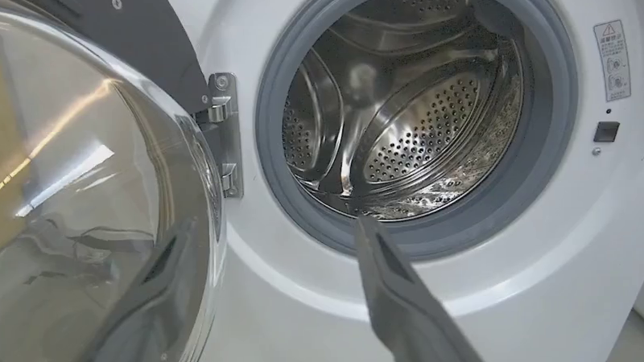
<question>How far back from the lens is the spot at pixel <556, 59> in cm? Leave out the unit.</question>
<answer>41.1</answer>
<question>What's the camera's distance to the spot at pixel <283, 18> in cm? Leave out the unit.</question>
<answer>39.2</answer>
<question>What's the depth to the spot at pixel <362, 40> in cm? Leave out the unit.</question>
<answer>74.4</answer>
<question>Where along the depth axis is the spot at pixel <617, 49>, counting from the camera in cm? Leave out the unit.</question>
<answer>41.1</answer>
<question>How much distance separates the camera from the spot at pixel <267, 237> in cm? Leave out the unit.</question>
<answer>47.9</answer>
